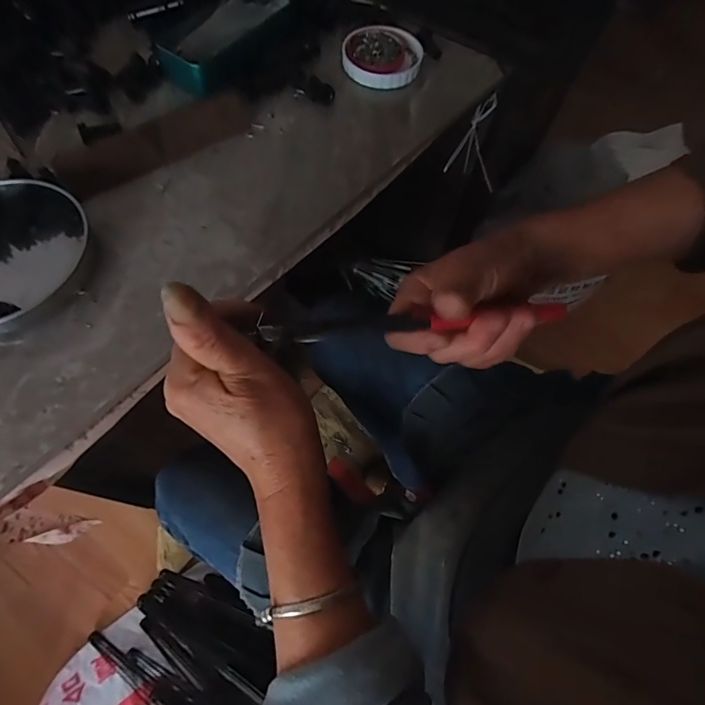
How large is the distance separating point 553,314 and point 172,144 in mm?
379

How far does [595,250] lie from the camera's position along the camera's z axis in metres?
0.309

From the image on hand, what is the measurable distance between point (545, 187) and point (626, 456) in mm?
943

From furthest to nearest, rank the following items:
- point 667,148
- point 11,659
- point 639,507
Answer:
point 11,659, point 667,148, point 639,507

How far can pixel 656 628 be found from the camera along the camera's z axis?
15.3 centimetres

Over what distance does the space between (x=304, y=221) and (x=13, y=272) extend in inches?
10.16

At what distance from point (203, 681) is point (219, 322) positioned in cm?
93.4

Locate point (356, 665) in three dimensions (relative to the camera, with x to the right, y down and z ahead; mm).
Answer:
(2, 146, 200)

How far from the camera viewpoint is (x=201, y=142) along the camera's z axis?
1.390 ft

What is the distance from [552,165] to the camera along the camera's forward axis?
932mm

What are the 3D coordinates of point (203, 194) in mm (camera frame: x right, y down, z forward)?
(-141, -149, 406)

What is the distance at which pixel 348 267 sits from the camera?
126.4 cm

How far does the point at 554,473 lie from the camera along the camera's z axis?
0.282m

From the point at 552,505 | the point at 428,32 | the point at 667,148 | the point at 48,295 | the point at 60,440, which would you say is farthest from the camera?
the point at 667,148

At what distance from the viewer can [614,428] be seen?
0.237 m

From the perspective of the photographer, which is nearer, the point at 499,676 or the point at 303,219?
the point at 499,676

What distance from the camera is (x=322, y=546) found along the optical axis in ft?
0.734

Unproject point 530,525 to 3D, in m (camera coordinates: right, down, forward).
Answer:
(0.111, 0.108, 0.270)

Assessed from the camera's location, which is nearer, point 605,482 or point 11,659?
point 605,482

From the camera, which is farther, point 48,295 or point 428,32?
point 428,32

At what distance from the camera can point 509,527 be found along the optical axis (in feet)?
0.940

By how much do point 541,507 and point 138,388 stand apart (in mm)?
300

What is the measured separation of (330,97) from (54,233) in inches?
12.06
